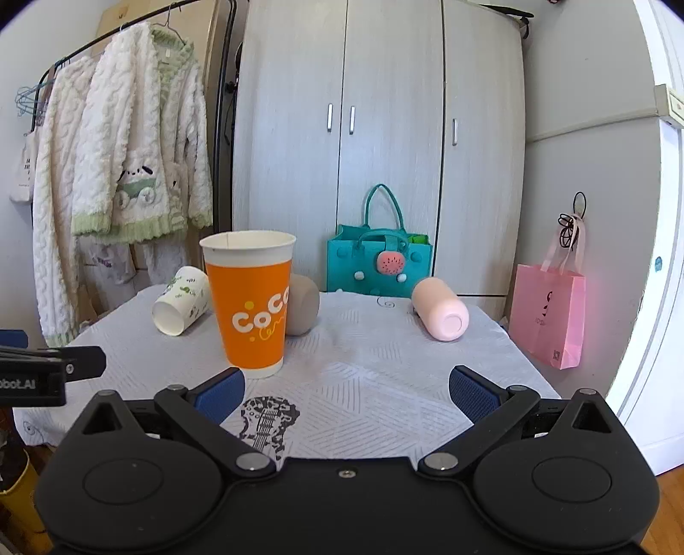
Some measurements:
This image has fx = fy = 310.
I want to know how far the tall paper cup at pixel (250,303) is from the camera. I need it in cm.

26.4 cm or so.

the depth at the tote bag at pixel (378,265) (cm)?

It's roughly 84.7 cm from the lens.

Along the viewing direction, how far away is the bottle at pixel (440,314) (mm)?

Maybe 383 mm.

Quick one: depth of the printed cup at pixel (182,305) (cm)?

35.1 cm.

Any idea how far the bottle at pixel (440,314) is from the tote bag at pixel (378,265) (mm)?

Straight line: 477 mm.

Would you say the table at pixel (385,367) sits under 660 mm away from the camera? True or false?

true

